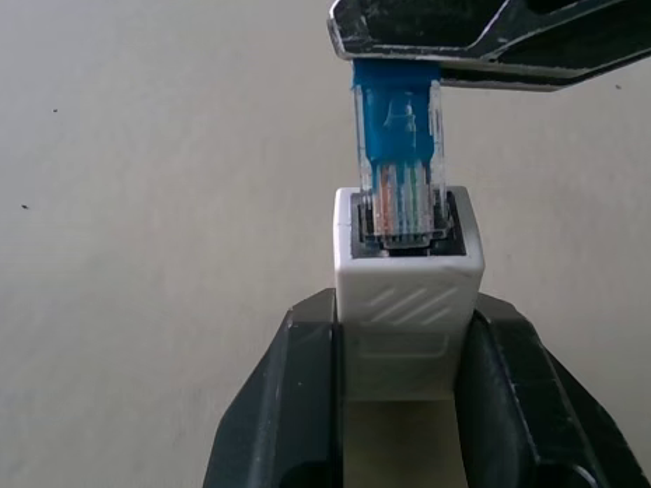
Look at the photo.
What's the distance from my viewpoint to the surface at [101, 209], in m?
0.123 m
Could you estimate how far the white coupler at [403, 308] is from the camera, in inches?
3.1 in
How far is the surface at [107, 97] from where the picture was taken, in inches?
5.7 in
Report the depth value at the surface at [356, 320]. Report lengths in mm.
79 mm
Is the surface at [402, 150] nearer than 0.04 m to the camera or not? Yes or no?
No
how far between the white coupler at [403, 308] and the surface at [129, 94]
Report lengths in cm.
10.3 cm
